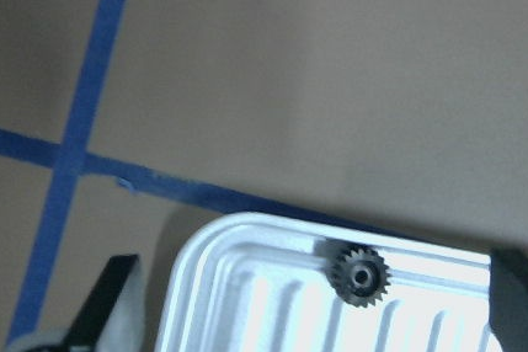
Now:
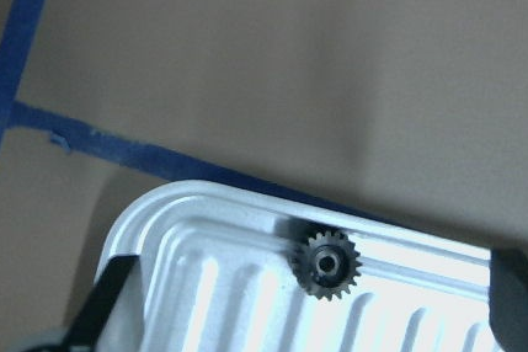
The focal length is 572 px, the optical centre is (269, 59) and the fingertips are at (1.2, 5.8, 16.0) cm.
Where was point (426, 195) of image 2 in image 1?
[441, 212]
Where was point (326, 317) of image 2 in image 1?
[362, 322]
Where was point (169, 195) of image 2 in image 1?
[224, 225]
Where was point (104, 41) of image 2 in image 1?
[160, 96]
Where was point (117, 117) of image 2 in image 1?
[174, 161]
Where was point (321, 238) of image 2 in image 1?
[356, 255]
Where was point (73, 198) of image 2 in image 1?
[139, 233]
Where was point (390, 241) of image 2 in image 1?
[414, 255]
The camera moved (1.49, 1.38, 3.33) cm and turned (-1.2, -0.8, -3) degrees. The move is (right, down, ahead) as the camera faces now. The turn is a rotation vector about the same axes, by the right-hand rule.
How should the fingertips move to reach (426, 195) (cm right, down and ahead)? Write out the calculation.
Match in image 1: (441, 212)
Lens distortion: small
Without the rotation = (441, 212) rotated by (1.2, 0.8, 3) degrees = (441, 209)
Parallax in x = 441 − 426 = 15 px
Pixels from centre = 441 − 269 = 172 px
Depth = (focal length × move right − pixels from centre × move ahead) / parallax = (572 × 1.49 − 172 × 3.33) / 15 = (852.28 − 572.76) / 15 = 279.52 / 15 = 18.6 cm
Right of the camera = (x − centre x) × depth / focal length = (426 − 269) × 18.6 / 572 = 5.1 cm
Down from the camera = (y − centre y) × depth / focal length = (195 − 59) × 18.6 / 572 = 4.4 cm
Offset = (right, down, depth) − fingertips = (5.1, 4.4, 18.6) − (1.2, 5.8, 16.0) = (3.9, -1.4, 2.6) cm
Between the fingers? no
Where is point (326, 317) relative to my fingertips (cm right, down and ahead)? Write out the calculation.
Match in image 1: (362, 322)
Lens distortion: small
Without the rotation = (362, 322) rotated by (1.2, 0.8, 3) degrees = (356, 313)
Parallax in x = 356 − 326 = 30 px
Pixels from centre = 356 − 269 = 87 px
Depth = (focal length × move right − pixels from centre × move ahead) / parallax = (572 × 1.49 − 87 × 3.33) / 30 = (852.28 − 289.71) / 30 = 562.57 / 30 = 18.8 cm
Right of the camera = (x − centre x) × depth / focal length = (326 − 269) × 18.8 / 572 = 1.9 cm
Down from the camera = (y − centre y) × depth / focal length = (317 − 59) × 18.8 / 572 = 8.5 cm
Offset = (right, down, depth) − fingertips = (1.9, 8.5, 18.8) − (1.2, 5.8, 16.0) = (0.7, 2.7, 2.8) cm
Between the fingers? no
